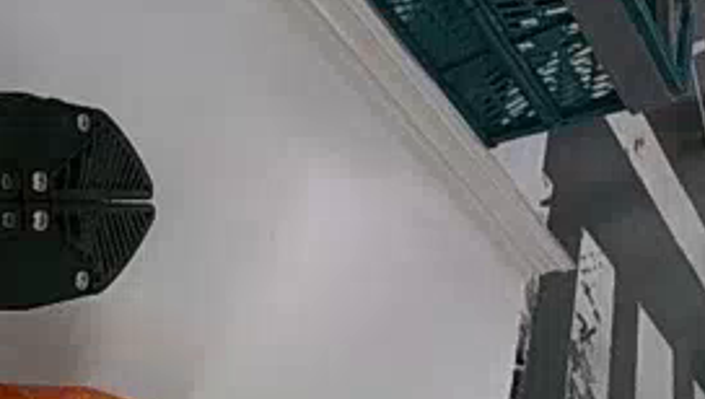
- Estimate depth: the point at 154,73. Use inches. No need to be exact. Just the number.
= 11
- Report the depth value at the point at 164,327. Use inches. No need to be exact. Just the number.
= 10
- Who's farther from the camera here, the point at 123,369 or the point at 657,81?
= point at 657,81
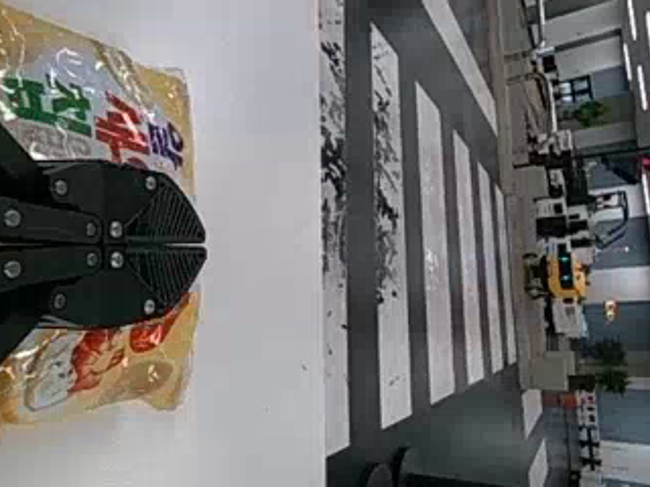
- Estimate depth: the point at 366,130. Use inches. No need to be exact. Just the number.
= 93
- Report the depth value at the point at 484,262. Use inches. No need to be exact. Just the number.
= 175
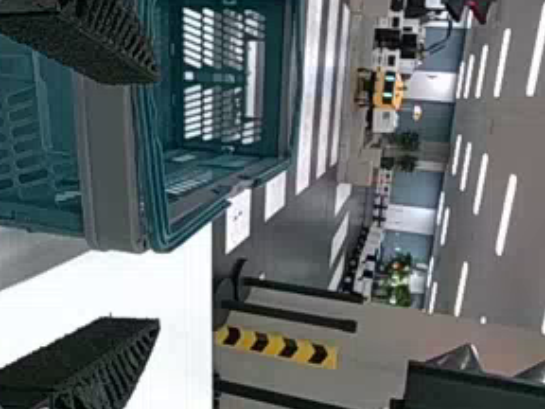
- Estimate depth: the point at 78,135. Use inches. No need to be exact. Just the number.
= 9
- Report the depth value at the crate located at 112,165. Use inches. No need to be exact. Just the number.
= 9
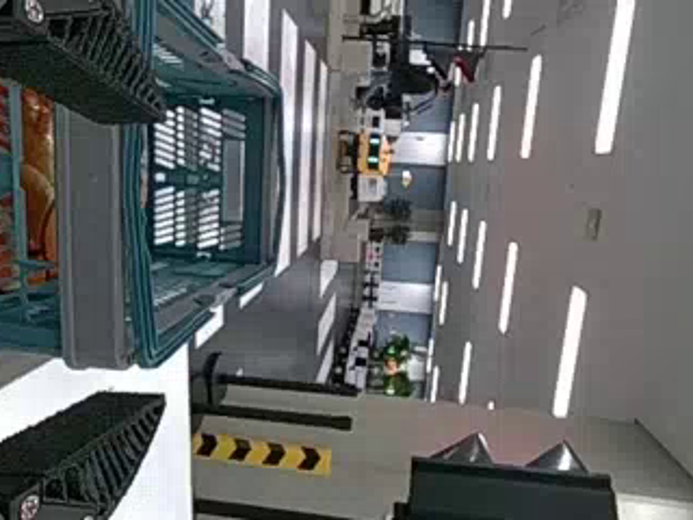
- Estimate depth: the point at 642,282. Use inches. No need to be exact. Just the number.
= 123
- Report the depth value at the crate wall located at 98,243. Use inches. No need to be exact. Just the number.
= 9
